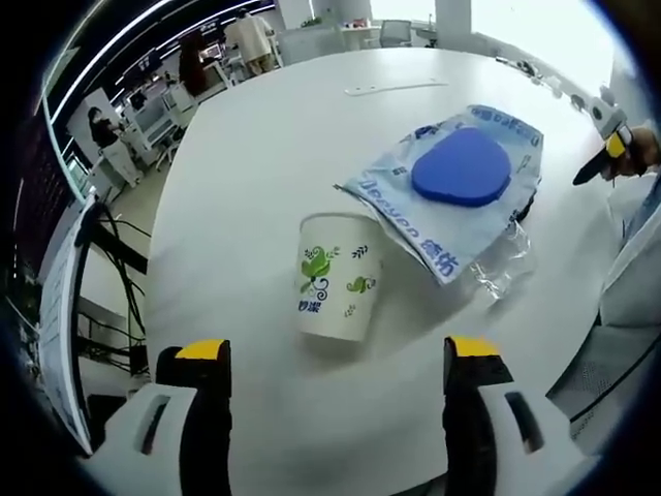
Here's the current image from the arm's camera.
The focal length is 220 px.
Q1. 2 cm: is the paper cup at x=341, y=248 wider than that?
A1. yes

